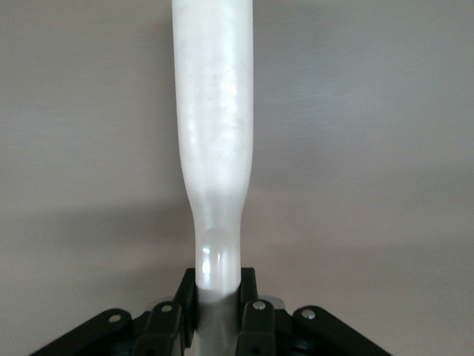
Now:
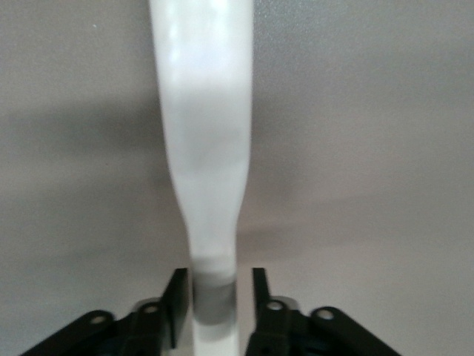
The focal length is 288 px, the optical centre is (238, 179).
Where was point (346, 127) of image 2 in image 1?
out of view
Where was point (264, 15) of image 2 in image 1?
[425, 94]
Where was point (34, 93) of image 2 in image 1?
[255, 141]
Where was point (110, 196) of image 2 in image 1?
[293, 225]
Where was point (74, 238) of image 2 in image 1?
[254, 262]
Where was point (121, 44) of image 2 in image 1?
[324, 110]
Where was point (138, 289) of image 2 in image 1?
hidden
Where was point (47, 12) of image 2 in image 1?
[279, 89]
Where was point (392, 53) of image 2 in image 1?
out of view
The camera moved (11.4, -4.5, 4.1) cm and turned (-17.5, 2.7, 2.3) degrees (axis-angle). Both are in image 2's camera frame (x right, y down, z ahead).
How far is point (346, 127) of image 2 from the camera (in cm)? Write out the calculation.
In image 1: out of view, so can't triangulate
Depth ≈ 17.6 cm
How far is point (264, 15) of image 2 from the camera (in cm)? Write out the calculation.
In image 1: (425, 94)
Lens distortion: small
With the camera's turn undone = (425, 94) rotated by (17.5, -2.7, -2.3) degrees = (428, -19)
Parallax in x = 428 - 264 = 164 px
Pixels from centre = 428 - 238 = 190 px
Depth = (focal length * move right - pixels from centre * move ahead) / parallax = (288 * 11.4 - 190 * 4.1) / 164 = (3283.2 - 779) / 164 = 2504.2 / 164 = 15.3 cm
